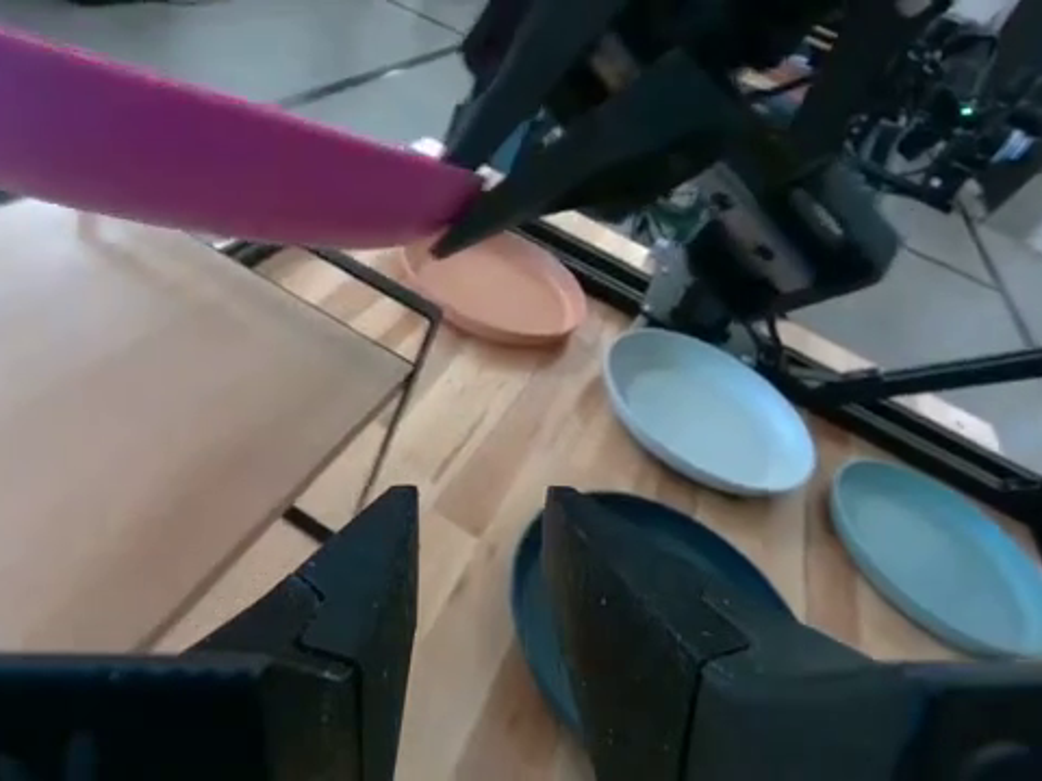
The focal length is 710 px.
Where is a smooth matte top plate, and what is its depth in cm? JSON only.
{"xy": [704, 411], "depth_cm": 64.2}
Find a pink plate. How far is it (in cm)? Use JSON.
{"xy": [3, 109], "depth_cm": 9.8}
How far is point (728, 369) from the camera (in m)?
0.674
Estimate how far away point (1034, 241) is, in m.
4.492
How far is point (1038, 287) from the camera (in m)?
4.153
